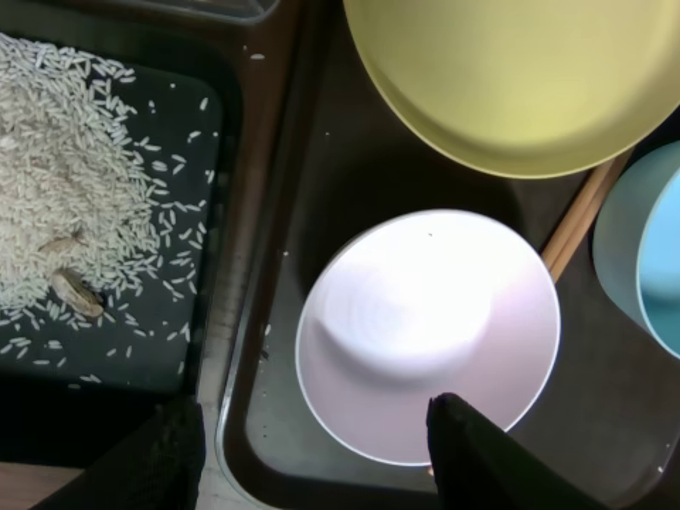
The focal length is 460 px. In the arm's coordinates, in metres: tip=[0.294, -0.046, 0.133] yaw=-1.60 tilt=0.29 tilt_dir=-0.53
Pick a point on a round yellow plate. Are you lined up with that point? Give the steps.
Round yellow plate: pixel (530, 84)
Going straight down, the gripper lands at: (271, 267)
Offset right in the image ~ 0.127 m
Offset up in the image ~ 0.091 m
Image right, in the arm's axes = (cos(yaw), sin(yaw)) = (cos(-1.60), sin(-1.60)) = (-0.029, -1.000)
Image up, in the arm's axes = (-sin(yaw), cos(yaw)) = (1.000, -0.029)
Move = offset right * image right + offset up * image up = 0.127 * (-0.029, -1.000) + 0.091 * (1.000, -0.029) = (0.087, -0.130) m
Target = tip + move = (0.294, -0.046) + (0.087, -0.130) = (0.381, -0.176) m
Distance to move = sqrt(0.087**2 + (-0.130)**2) = 0.156 m
Lined up (within 0.02 m)? 0.156 >= 0.02, so no
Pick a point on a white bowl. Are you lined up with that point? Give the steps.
White bowl: pixel (429, 320)
Going straight down, the gripper lands at: (271, 267)
Offset right in the image ~ 0.084 m
Offset up in the image ~ -0.031 m
Image right, in the arm's axes = (cos(yaw), sin(yaw)) = (cos(-1.60), sin(-1.60)) = (-0.029, -1.000)
Image up, in the arm's axes = (-sin(yaw), cos(yaw)) = (1.000, -0.029)
Move = offset right * image right + offset up * image up = 0.084 * (-0.029, -1.000) + (-0.031) * (1.000, -0.029) = (-0.033, -0.083) m
Target = tip + move = (0.294, -0.046) + (-0.033, -0.083) = (0.261, -0.129) m
Distance to move = sqrt((-0.033)**2 + (-0.083)**2) = 0.089 m
Lined up (within 0.02 m)? 0.089 >= 0.02, so no
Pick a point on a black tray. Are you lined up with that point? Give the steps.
Black tray: pixel (625, 422)
Going straight down, the gripper lands at: (271, 267)
Offset right in the image ~ 0.215 m
Offset up in the image ~ -0.102 m
Image right, in the arm's axes = (cos(yaw), sin(yaw)) = (cos(-1.60), sin(-1.60)) = (-0.029, -1.000)
Image up, in the arm's axes = (-sin(yaw), cos(yaw)) = (1.000, -0.029)
Move = offset right * image right + offset up * image up = 0.215 * (-0.029, -1.000) + (-0.102) * (1.000, -0.029) = (-0.108, -0.212) m
Target = tip + move = (0.294, -0.046) + (-0.108, -0.212) = (0.186, -0.258) m
Distance to move = sqrt((-0.108)**2 + (-0.212)**2) = 0.238 m
Lined up (within 0.02 m)? 0.238 >= 0.02, so no
